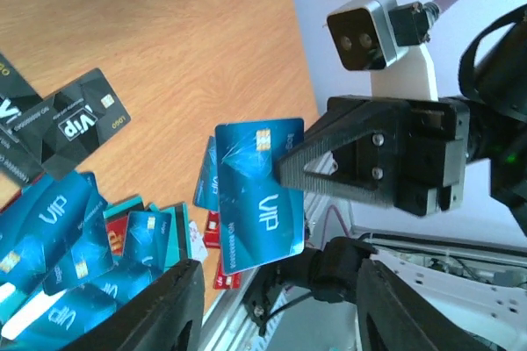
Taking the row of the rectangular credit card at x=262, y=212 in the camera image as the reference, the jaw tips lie below it.
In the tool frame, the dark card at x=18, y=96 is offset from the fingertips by 0.18 meters left, 0.01 meters up and 0.16 meters forward.
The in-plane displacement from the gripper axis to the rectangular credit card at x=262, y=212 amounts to 0.01 meters left and 0.04 meters down.
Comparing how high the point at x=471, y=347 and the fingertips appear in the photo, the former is lower.
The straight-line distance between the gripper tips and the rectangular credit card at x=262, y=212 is 0.10 meters.
